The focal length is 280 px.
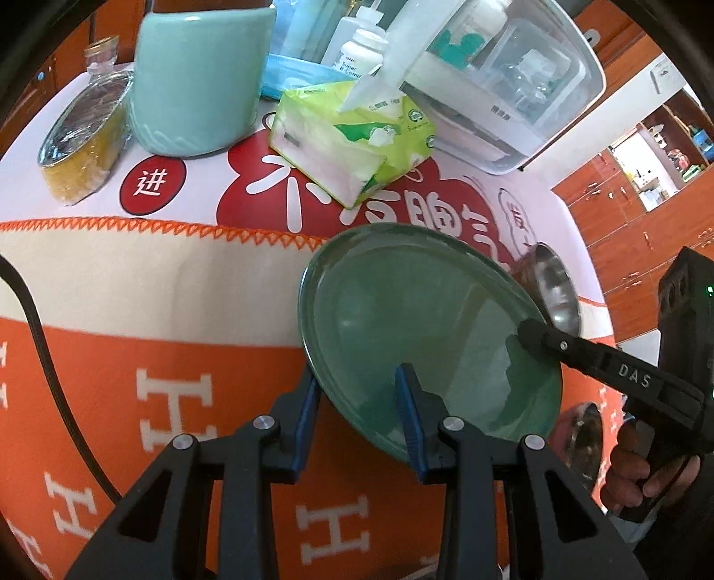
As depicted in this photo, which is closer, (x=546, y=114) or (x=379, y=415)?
(x=379, y=415)

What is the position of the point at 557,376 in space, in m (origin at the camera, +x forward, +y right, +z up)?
(0.146, 0.139, -0.051)

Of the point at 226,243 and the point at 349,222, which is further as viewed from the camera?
the point at 349,222

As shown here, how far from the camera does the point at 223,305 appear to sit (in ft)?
0.48

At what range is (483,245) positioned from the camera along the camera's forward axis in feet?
0.91

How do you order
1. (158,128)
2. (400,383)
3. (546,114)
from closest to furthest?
1. (400,383)
2. (158,128)
3. (546,114)

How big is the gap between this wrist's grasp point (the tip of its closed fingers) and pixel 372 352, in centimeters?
1.4

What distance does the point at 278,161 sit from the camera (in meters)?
0.20

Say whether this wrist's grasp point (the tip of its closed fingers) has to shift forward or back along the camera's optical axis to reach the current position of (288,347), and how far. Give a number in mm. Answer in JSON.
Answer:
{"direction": "forward", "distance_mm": 24}

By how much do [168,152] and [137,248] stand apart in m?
0.08

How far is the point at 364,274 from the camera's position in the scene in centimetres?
14.9

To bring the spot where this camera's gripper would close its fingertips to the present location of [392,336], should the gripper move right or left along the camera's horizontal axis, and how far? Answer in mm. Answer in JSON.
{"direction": "right", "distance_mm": 20}

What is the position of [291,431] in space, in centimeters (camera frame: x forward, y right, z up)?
(7.6, -2.0, -3.9)

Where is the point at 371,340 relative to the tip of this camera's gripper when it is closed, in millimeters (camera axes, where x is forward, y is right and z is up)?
(6, 9, 16)

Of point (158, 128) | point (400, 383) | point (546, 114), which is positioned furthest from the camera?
point (546, 114)

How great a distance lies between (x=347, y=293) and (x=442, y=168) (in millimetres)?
256

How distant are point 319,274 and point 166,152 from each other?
0.16 metres

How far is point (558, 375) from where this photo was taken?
147 millimetres

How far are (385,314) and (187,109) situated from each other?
0.623ft

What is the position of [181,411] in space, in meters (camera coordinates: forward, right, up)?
(0.116, -0.092, -0.058)

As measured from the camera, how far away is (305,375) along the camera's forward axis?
107 millimetres

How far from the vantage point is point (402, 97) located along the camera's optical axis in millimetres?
206

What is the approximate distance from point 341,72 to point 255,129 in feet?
0.38

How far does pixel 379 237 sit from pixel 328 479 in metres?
0.15

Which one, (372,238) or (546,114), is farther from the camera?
(546,114)

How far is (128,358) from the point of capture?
0.11 meters

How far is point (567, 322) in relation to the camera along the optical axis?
0.23m
